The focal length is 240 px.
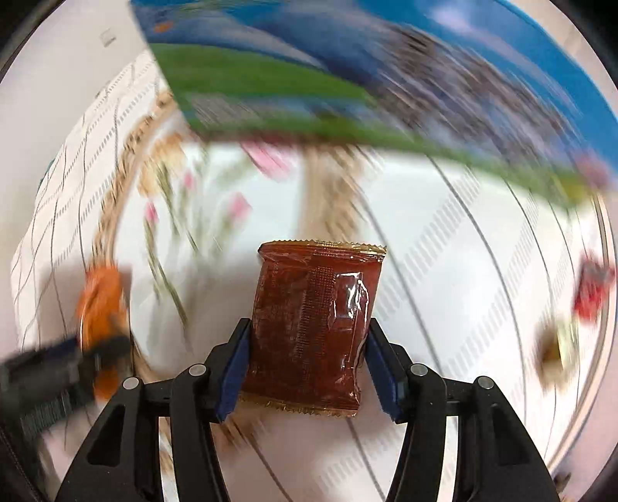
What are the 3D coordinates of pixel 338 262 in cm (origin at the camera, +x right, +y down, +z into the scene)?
(1.3, 0.1, 9.4)

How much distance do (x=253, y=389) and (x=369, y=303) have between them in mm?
61

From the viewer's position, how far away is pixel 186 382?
2.37 inches

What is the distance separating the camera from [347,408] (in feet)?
0.277

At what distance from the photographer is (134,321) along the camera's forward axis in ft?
0.401

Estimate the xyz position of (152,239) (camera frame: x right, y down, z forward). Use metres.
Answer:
(-0.100, -0.013, 0.134)

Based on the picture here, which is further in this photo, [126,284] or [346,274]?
[126,284]

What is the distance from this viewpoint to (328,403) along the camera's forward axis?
0.281ft

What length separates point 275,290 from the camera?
3.77 inches

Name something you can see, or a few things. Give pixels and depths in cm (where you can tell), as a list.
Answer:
- dark brown packet (313, 328): 9.1 cm
- small red snack (591, 294)
- orange packet (102, 297)

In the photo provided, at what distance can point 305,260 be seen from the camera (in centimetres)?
9.5

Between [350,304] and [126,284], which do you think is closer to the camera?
[350,304]

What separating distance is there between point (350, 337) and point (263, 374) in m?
0.039

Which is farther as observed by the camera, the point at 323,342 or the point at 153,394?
the point at 323,342

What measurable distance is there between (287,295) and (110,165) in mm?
203

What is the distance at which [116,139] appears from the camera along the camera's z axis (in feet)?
0.526

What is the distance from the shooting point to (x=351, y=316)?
0.296 ft
